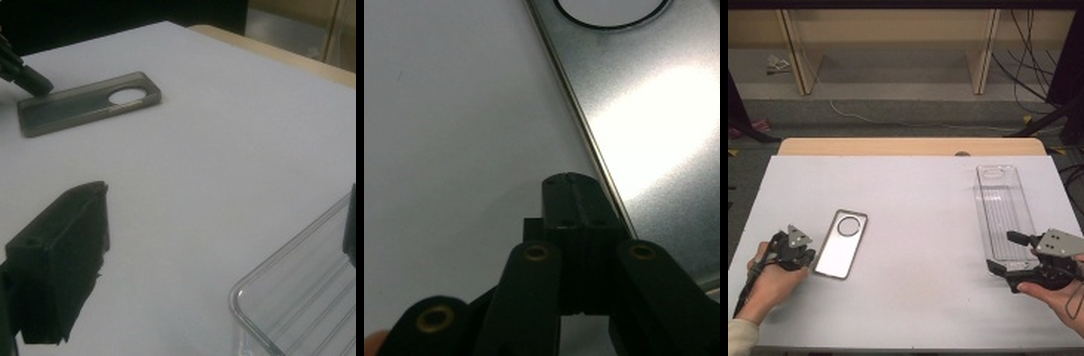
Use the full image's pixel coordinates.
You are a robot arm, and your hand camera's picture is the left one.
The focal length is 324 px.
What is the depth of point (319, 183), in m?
0.287
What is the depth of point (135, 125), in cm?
36.1
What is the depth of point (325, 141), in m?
0.335
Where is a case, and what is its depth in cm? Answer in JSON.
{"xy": [83, 104], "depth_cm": 39.6}
